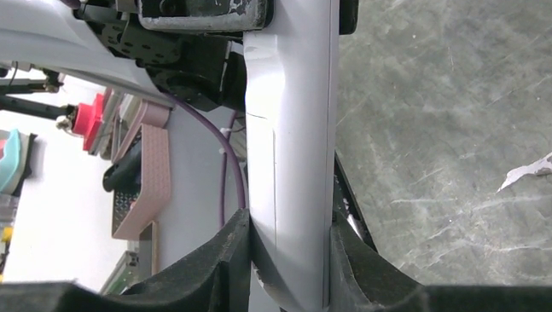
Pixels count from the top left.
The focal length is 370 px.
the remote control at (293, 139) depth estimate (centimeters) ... 11
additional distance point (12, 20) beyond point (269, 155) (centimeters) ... 19
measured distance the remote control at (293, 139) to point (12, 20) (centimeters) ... 31
